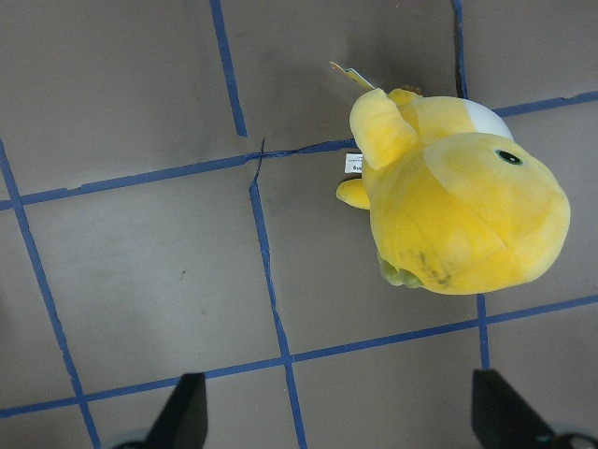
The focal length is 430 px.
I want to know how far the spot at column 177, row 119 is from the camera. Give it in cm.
About 44.1 centimetres.

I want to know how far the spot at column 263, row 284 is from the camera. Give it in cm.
About 48.6 centimetres.

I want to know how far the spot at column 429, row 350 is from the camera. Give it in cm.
About 51.7 centimetres.

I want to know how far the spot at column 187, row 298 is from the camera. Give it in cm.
About 48.4 centimetres.

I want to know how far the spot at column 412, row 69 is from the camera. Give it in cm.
About 44.6 centimetres.

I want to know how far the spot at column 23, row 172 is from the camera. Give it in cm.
About 44.3 centimetres.

